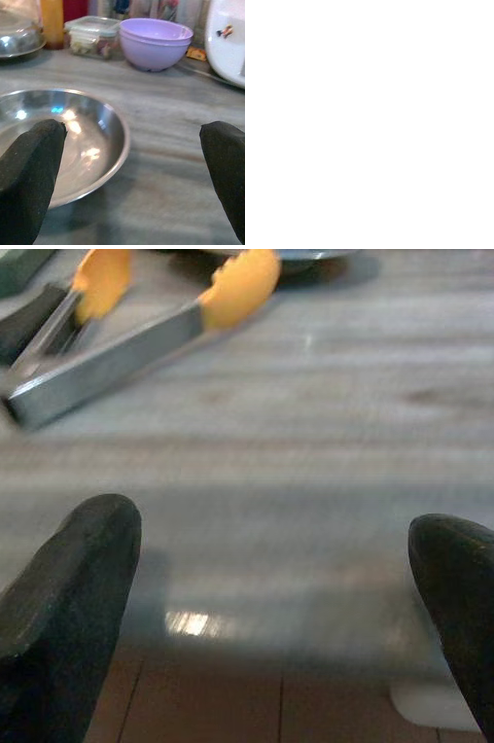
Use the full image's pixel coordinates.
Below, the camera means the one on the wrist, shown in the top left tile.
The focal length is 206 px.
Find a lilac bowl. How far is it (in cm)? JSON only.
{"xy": [155, 42], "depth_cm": 34.0}
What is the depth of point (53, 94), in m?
0.221
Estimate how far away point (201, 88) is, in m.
0.357
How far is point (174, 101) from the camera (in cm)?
30.8
